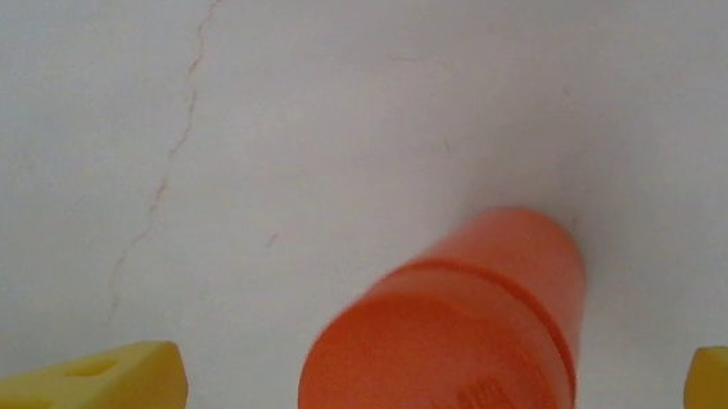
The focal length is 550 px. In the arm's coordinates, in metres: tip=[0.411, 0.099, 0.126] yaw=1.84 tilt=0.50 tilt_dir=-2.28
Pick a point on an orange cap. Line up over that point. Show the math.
Orange cap: pixel (437, 398)
Spot straight below the gripper: (437, 367)
Offset right in the image: about 0.000 m
Offset up in the image: about -0.006 m
Image right, in the arm's axes = (cos(yaw), sin(yaw)) = (cos(1.84), sin(1.84)) = (-0.266, 0.964)
Image up, in the arm's axes = (-sin(yaw), cos(yaw)) = (-0.964, -0.266)
Move = offset right * image right + offset up * image up = 0.000 * (-0.266, 0.964) + (-0.006) * (-0.964, -0.266) = (0.006, 0.002) m
Target = tip + move = (0.411, 0.099) + (0.006, 0.002) = (0.417, 0.101) m
Length of the move = sqrt(0.006^2 + 0.002^2) = 0.006 m
Lined up to begin with (within 0.02 m)? 0.006 < 0.02, so yes
